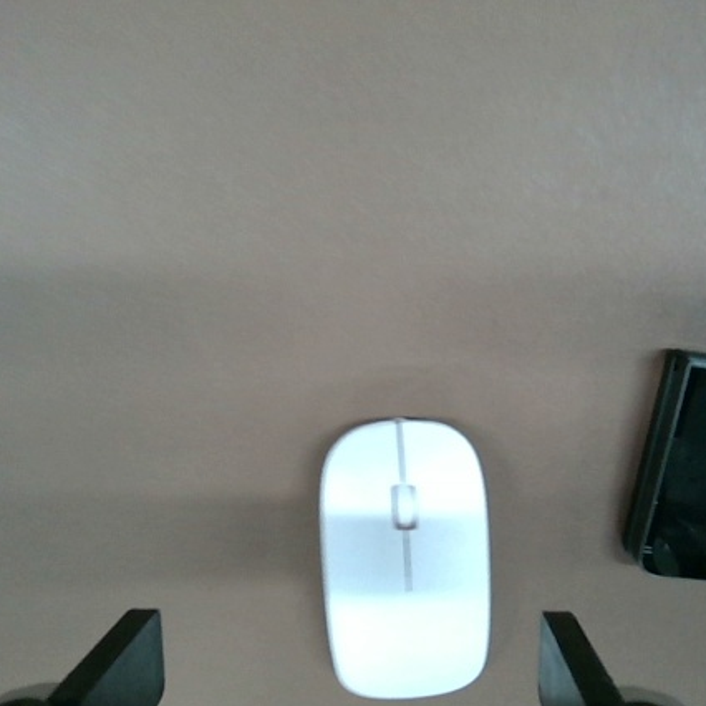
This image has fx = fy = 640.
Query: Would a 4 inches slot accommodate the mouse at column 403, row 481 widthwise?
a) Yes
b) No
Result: a
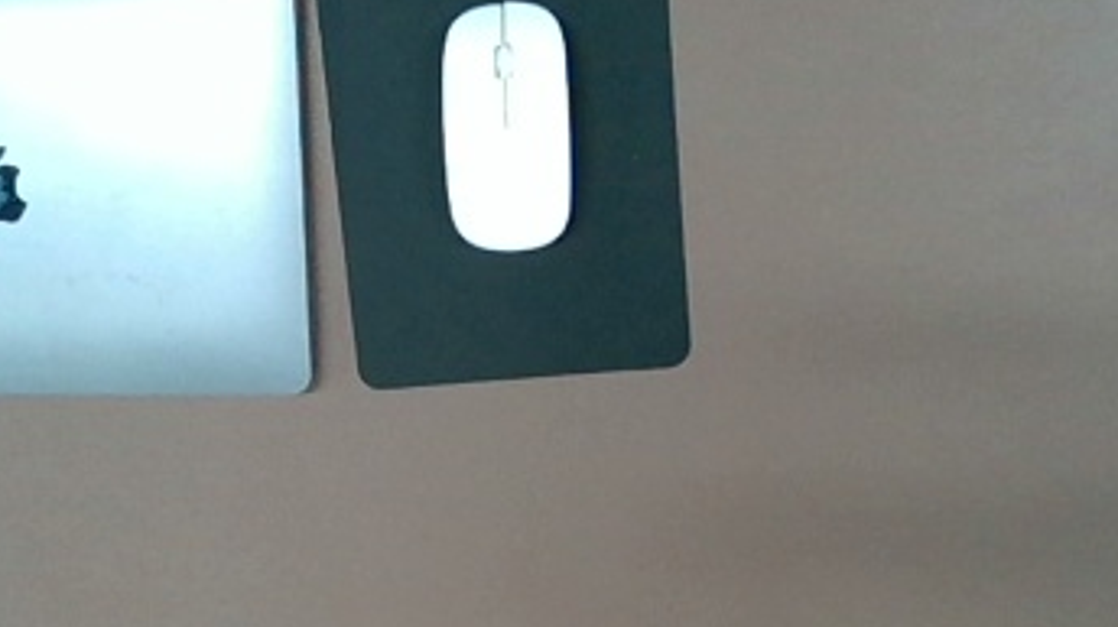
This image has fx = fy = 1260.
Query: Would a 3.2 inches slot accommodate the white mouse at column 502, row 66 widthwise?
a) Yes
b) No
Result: a
